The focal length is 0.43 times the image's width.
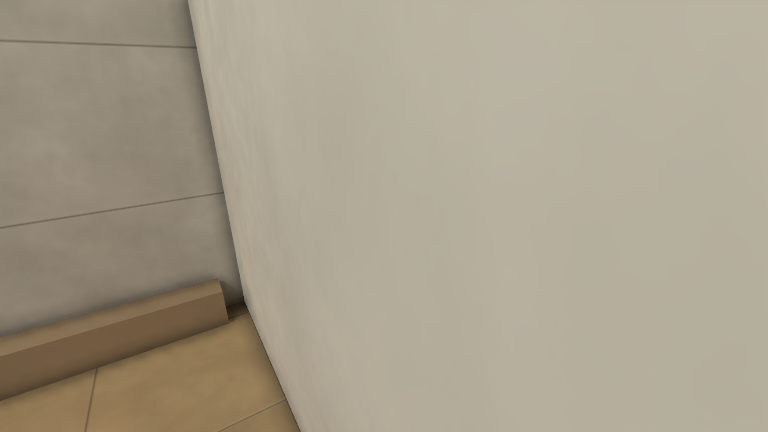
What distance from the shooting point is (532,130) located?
100 millimetres

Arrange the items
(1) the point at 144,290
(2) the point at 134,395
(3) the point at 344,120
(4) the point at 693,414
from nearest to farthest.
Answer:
(4) the point at 693,414
(3) the point at 344,120
(2) the point at 134,395
(1) the point at 144,290

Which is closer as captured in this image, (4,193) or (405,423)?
(405,423)

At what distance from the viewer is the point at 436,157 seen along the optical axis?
138 millimetres

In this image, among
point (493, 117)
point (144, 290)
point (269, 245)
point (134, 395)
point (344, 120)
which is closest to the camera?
point (493, 117)

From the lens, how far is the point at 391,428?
23.5 centimetres

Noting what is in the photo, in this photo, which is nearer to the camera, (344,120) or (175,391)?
(344,120)

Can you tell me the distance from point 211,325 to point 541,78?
87.7cm

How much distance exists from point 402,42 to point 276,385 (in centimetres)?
67.6

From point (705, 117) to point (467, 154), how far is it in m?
0.065

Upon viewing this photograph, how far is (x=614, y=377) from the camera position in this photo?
3.71 inches

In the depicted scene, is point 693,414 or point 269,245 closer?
point 693,414

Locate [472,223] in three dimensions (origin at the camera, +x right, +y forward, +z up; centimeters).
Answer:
(3.3, 12.8, -0.3)

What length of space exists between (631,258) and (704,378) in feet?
0.096

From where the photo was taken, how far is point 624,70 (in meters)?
0.077

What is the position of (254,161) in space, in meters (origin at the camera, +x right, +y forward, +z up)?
(-0.165, 0.434, 0.069)

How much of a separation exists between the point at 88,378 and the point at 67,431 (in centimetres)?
12.0

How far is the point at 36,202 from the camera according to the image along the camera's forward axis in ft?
2.021

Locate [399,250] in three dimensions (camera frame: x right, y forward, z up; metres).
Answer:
(0.008, 0.177, -0.018)

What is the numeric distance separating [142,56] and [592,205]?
796 millimetres

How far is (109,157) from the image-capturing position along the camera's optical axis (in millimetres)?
652

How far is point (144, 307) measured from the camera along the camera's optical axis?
0.728 metres

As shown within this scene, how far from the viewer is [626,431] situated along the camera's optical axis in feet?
0.310
